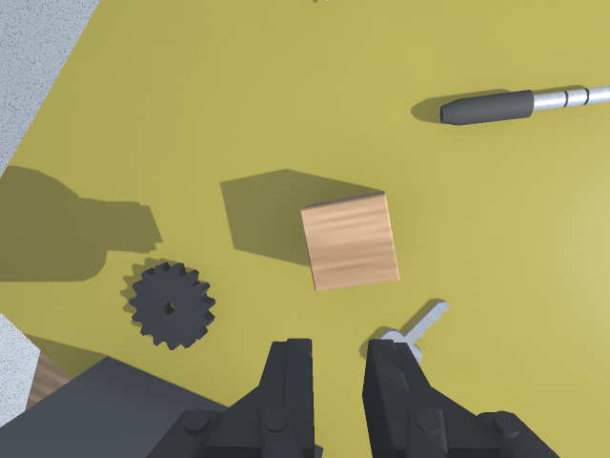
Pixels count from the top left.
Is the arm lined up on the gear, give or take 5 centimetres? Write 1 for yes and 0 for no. 0
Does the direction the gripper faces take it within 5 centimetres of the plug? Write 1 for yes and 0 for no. 0
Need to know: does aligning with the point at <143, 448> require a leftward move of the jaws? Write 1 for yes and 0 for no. 1
